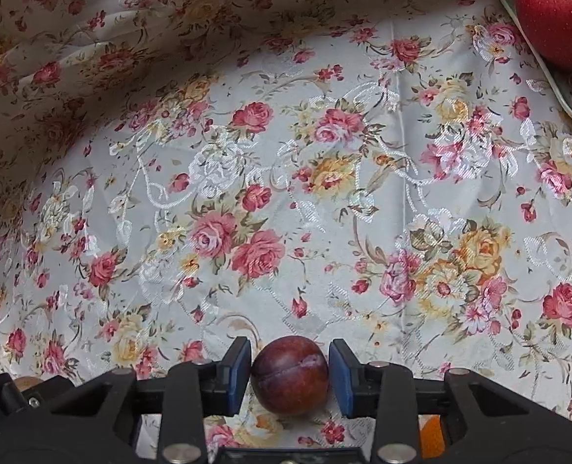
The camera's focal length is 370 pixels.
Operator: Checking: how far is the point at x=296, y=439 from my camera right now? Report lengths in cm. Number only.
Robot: 15.9
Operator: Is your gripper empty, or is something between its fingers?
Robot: Something is between its fingers
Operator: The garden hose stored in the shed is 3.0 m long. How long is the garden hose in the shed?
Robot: 3.0 m
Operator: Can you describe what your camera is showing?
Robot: A black gripper has a round, dark reddish fruit between its fingers above a pale floral cloth, with part of a red object at the top right and a bit of something orange at the lower right.
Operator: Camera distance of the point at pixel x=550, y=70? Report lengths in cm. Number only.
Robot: 17.2
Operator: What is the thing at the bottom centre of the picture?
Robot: A round, dark reddish-purple fruit, possibly a plum
